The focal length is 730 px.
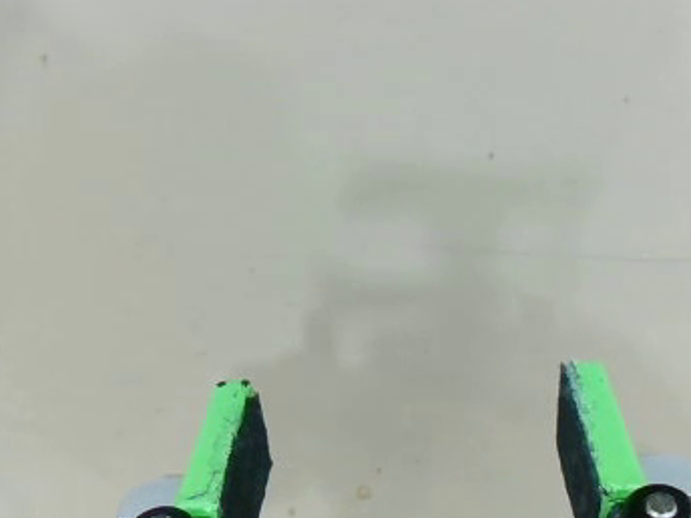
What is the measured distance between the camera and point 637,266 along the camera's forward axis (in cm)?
23.5

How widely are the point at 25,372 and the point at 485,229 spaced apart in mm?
174

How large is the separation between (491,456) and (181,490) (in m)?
0.150

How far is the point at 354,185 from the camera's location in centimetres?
24.1

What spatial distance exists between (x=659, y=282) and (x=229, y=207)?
0.150 m

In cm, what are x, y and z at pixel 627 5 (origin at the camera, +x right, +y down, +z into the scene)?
(9.9, -9.0, 23.3)

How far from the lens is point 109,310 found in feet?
0.813

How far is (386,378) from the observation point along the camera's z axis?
0.242m

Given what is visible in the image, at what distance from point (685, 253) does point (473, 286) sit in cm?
7.6

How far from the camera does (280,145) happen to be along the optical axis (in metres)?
0.242

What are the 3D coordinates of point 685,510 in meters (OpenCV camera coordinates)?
(0.047, 0.036, 0.090)

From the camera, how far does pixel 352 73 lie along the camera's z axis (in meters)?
0.240

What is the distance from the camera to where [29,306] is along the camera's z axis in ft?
0.820

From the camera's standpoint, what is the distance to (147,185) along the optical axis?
0.246m

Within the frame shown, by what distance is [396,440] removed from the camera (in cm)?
24.3

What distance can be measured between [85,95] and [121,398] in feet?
0.356

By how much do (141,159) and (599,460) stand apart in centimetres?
18.9

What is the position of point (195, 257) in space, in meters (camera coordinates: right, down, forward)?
(-0.051, 0.000, 0.245)
